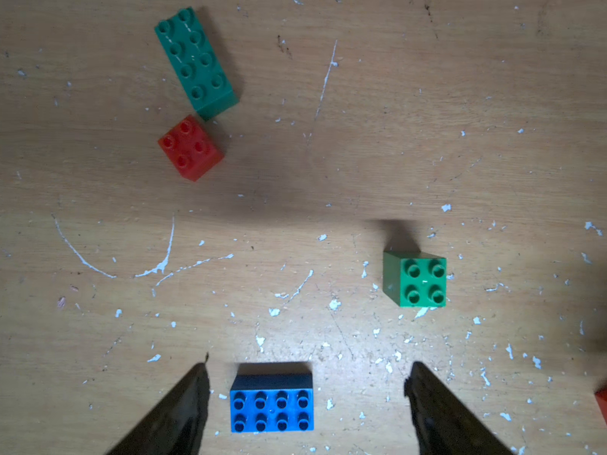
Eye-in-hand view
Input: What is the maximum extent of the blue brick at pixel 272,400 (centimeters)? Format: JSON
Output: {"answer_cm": 6.3}
